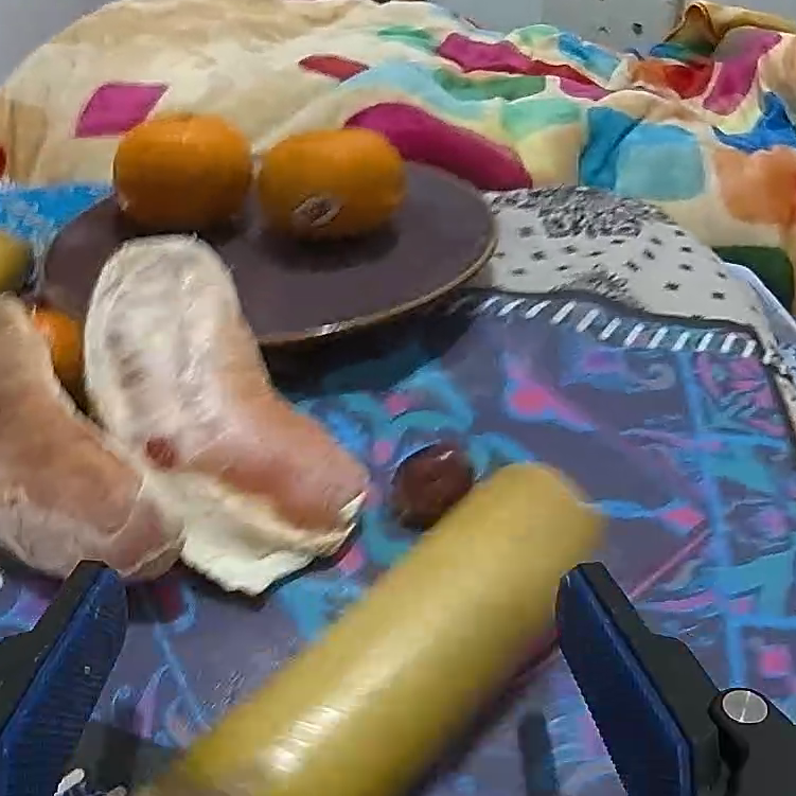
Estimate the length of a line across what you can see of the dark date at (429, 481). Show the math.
True size ≈ 2.6 cm
Edges: (393, 515), (463, 451)
Size in the image = √((463 - 393)² + (515 - 451)²) = 95 px
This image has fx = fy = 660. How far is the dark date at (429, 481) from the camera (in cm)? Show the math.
Distance = focal length × true size / size in the image = 660 × 2.6 / 95 = 18.1 cm
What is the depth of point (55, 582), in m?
0.155
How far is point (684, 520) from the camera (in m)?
0.166
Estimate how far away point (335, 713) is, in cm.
10.0
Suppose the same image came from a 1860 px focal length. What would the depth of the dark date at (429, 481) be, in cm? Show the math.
Distance = focal length × true size / size in the image = 1860 × 2.6 / 95 = 50.9 cm
